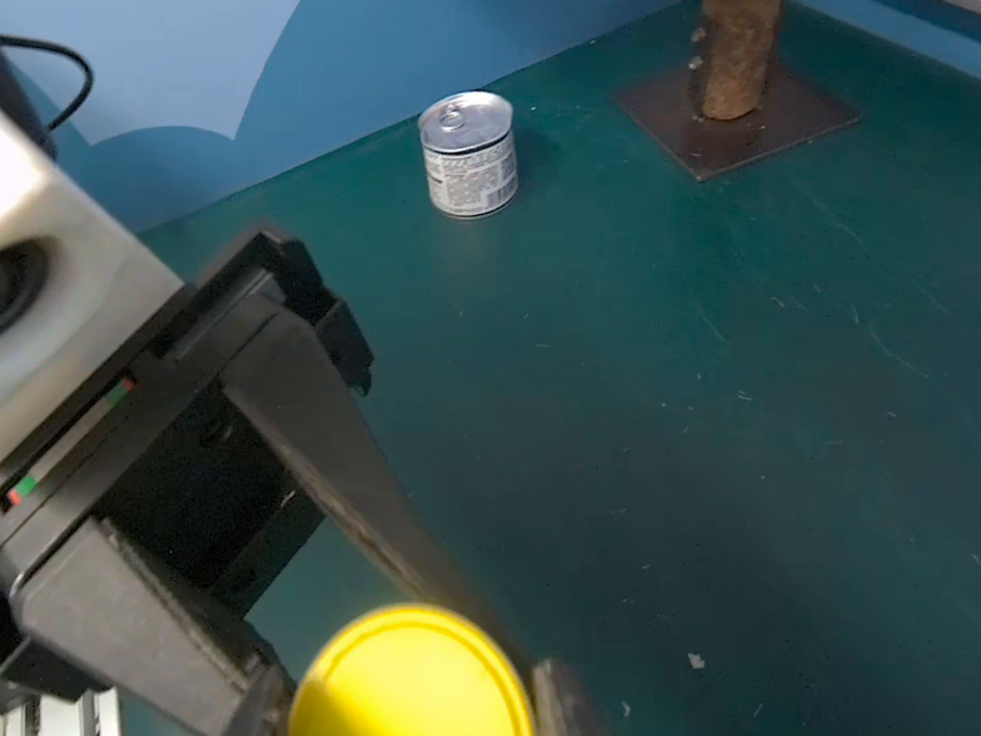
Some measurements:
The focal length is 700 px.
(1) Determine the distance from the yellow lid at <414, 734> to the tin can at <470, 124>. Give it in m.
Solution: 0.50
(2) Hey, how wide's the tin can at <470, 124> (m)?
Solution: 0.07
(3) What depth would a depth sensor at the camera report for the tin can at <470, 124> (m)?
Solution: 0.55
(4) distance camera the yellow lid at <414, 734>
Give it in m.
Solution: 0.09
